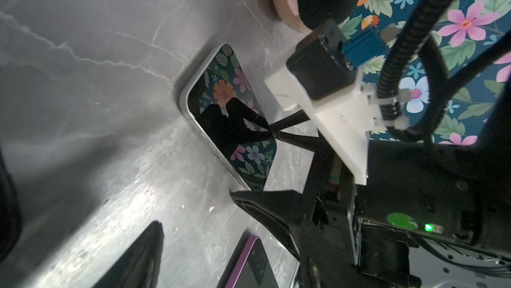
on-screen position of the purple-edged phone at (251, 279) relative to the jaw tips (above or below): below
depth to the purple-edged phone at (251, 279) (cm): 20
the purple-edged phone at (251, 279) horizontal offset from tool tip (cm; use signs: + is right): +2
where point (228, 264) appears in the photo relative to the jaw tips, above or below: below
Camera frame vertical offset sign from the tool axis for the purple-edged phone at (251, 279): down
